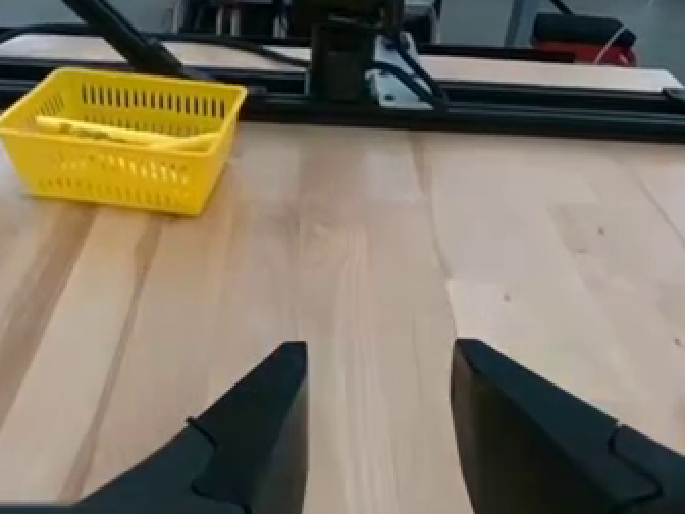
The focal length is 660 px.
### Compute the depth of the spot at pixel (200, 321) in camera coordinates. (in meters) Return JSON.
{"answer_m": 0.375}

### Given 0.045 metres, is the spot at pixel (600, 472) nearer the camera than that? Return JSON.
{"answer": false}

### Given the spot at pixel (43, 249) and the spot at pixel (645, 178), return the one farther from the camera. Return JSON.
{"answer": "spot at pixel (645, 178)"}

### What's the range from the camera to the spot at pixel (333, 207), in meters? Return JSON.
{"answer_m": 0.482}

### Is the spot at pixel (657, 23) more in the foreground than the spot at pixel (604, 49)? Return JSON.
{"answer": false}

